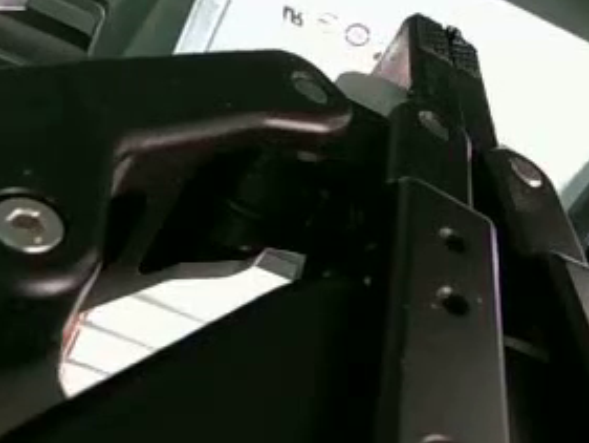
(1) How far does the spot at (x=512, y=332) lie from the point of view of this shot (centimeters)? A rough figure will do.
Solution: 10
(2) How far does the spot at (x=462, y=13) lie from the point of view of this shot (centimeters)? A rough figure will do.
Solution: 20
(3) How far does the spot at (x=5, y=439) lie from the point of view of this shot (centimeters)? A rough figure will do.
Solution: 7
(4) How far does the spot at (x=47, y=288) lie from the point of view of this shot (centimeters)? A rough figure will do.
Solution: 7
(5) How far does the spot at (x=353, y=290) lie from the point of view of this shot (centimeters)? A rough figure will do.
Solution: 9
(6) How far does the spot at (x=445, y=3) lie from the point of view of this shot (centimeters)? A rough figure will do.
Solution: 20
